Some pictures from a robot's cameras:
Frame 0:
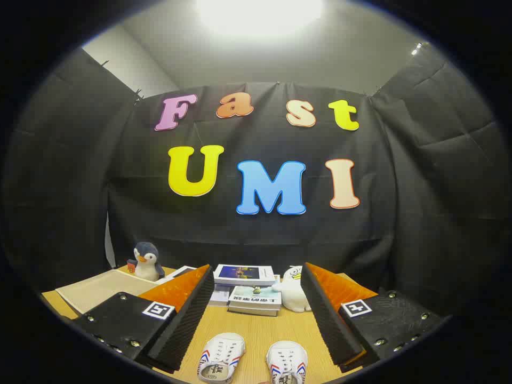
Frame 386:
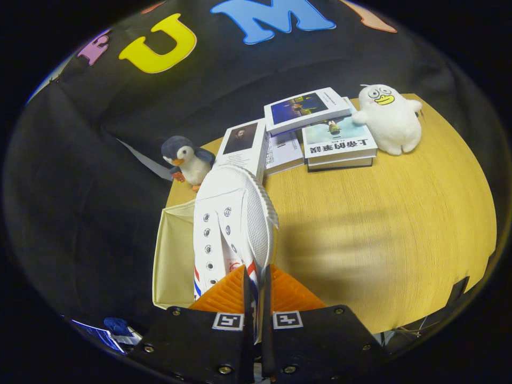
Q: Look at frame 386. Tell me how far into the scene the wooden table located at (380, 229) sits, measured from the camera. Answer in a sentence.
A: It's roughly 285 mm from the lens.
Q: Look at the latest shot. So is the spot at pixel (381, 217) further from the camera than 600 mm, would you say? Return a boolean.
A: false
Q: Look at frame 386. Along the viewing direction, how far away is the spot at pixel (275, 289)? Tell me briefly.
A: 98 mm, roughly.
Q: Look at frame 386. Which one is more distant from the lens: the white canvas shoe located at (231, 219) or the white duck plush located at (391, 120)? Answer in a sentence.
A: The white duck plush is deeper.
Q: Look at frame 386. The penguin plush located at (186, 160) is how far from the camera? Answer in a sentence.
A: Its depth is about 508 mm.
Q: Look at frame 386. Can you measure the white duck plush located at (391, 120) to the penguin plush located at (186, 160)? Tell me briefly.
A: Best guess: 571 mm.
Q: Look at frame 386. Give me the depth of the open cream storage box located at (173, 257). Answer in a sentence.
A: The camera is 364 mm from the open cream storage box located at (173, 257).
